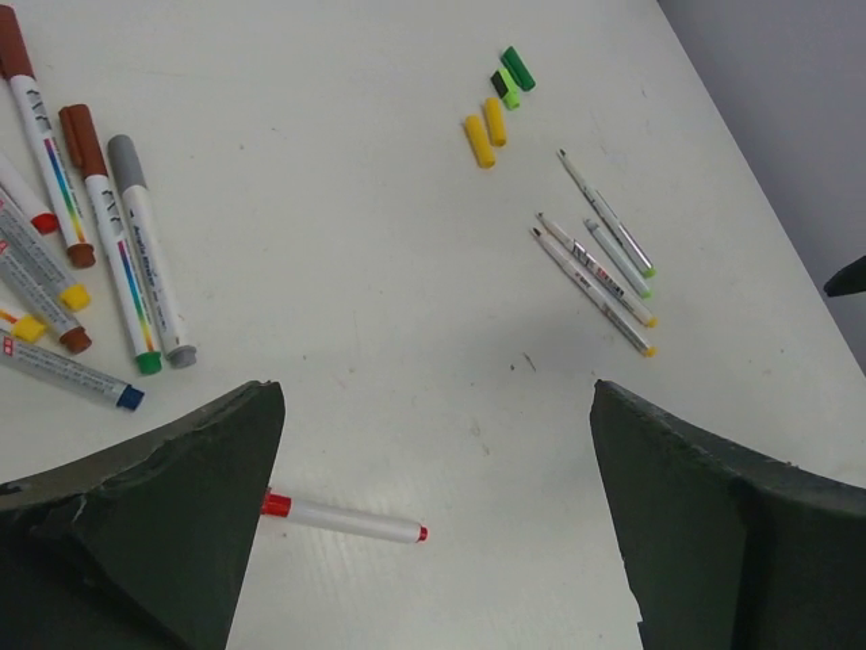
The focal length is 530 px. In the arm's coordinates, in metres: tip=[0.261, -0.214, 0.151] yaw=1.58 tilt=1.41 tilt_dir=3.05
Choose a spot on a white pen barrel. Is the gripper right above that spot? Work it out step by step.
White pen barrel: at (317, 515)
Where the gripper would land: (295, 483)
Gap right in the image ≈ 0.012 m
Gap up in the image ≈ -0.014 m
Image right, in the arm's axes = (cos(yaw), sin(yaw)) = (cos(1.58), sin(1.58)) = (-0.009, 1.000)
Image up, in the arm's axes = (-sin(yaw), cos(yaw)) = (-1.000, -0.009)
Move = gap right × image right + gap up × image up = 0.012 × (-0.009, 1.000) + (-0.014) × (-1.000, -0.009) = (0.014, 0.012) m
New position = tip + move = (0.261, -0.214) + (0.014, 0.012) = (0.275, -0.202) m
Length of the move = √(0.014² + 0.012²) = 0.018 m
Lined up (within 0.02 m)? 0.018 < 0.02, so yes
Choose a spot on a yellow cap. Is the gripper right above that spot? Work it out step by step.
Yellow cap: at (76, 298)
Where the gripper would land: (295, 483)
Gap right in the image ≈ -0.107 m
Gap up in the image ≈ 0.063 m
Image right, in the arm's axes = (cos(yaw), sin(yaw)) = (cos(1.58), sin(1.58)) = (-0.009, 1.000)
Image up, in the arm's axes = (-sin(yaw), cos(yaw)) = (-1.000, -0.009)
Move = gap right × image right + gap up × image up = -0.107 × (-0.009, 1.000) + 0.063 × (-1.000, -0.009) = (-0.062, -0.108) m
New position = tip + move = (0.261, -0.214) + (-0.062, -0.108) = (0.199, -0.322) m
Length of the move = √((-0.062)² + (-0.108)²) = 0.125 m
Lined up (within 0.02 m)? 0.125 ≥ 0.02, so no
